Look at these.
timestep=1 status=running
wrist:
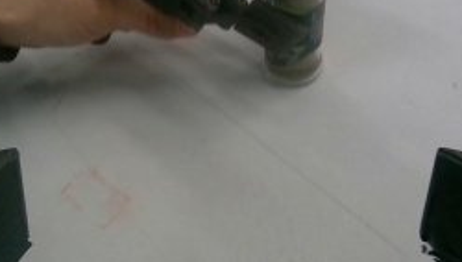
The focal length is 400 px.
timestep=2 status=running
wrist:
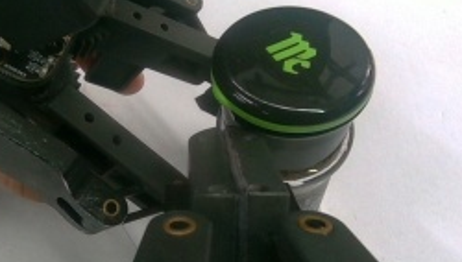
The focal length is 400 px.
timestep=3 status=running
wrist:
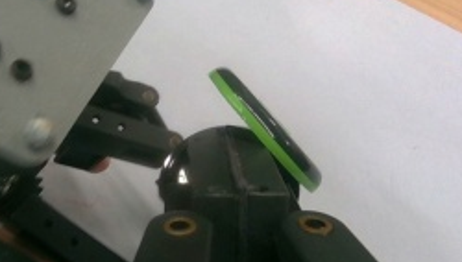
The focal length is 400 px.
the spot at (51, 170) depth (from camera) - 24.0 cm.
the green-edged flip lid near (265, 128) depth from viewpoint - 11.8 cm.
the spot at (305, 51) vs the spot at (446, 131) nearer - The spot at (446, 131).
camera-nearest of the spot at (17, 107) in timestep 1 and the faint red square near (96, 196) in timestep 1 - The faint red square near (96, 196) in timestep 1.
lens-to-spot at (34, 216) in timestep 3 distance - 9.7 cm.
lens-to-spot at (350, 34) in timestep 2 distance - 10.9 cm.
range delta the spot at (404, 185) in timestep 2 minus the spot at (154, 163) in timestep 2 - 10.4 cm.
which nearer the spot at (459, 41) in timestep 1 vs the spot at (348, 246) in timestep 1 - The spot at (348, 246) in timestep 1.
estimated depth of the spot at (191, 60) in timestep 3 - 29.4 cm.
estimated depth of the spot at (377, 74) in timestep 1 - 28.5 cm.
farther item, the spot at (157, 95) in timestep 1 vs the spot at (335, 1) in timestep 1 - The spot at (335, 1) in timestep 1.
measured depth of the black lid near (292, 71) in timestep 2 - 10.2 cm.
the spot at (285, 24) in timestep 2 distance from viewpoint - 11.2 cm.
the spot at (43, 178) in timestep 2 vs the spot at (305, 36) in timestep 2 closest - The spot at (43, 178) in timestep 2.
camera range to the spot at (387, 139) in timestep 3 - 25.0 cm.
